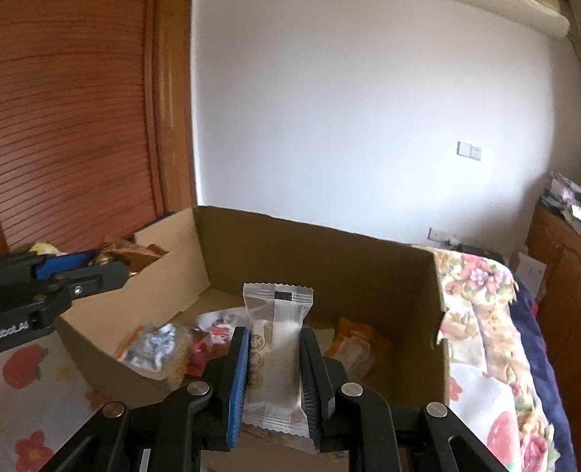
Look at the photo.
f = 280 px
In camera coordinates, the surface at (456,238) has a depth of 165.4 centimetres.
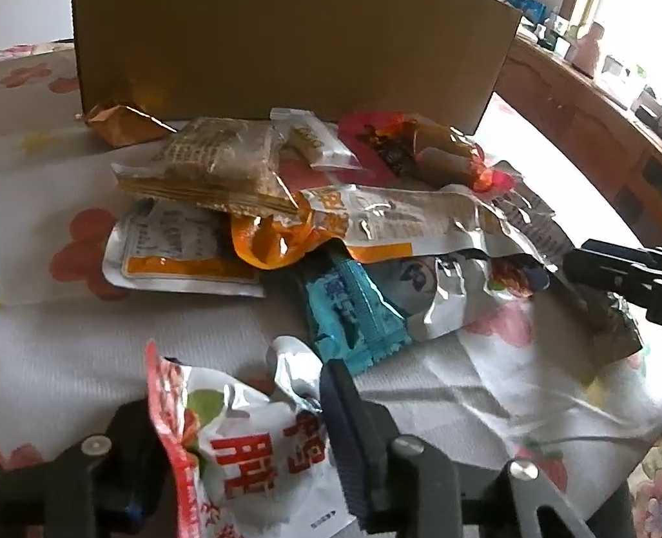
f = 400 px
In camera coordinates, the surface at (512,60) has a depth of 133.1 centimetres.
